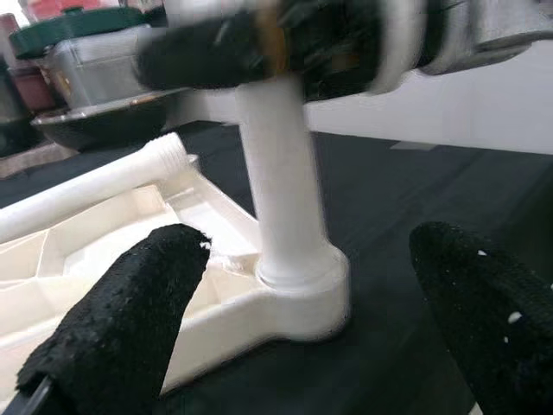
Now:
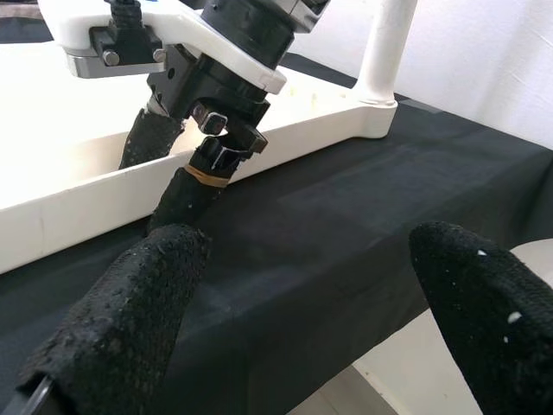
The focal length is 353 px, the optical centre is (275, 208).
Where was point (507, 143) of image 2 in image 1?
[514, 162]
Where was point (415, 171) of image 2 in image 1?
hidden
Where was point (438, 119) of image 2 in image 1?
[434, 156]
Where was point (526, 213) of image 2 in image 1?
out of view
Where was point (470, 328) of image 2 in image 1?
on the gripper
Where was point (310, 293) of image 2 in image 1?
out of view
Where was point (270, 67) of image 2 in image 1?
moved
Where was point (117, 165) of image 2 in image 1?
hidden
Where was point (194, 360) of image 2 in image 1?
out of view
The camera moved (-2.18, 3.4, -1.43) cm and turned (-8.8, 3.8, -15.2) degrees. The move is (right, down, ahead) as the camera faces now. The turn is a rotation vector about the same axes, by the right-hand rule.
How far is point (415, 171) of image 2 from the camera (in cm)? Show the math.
Match in image 1: hidden, so can't triangulate
Estimated depth ≈ 31.1 cm
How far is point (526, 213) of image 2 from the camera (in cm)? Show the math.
Match in image 1: out of view, so can't triangulate
Estimated depth ≈ 39.1 cm
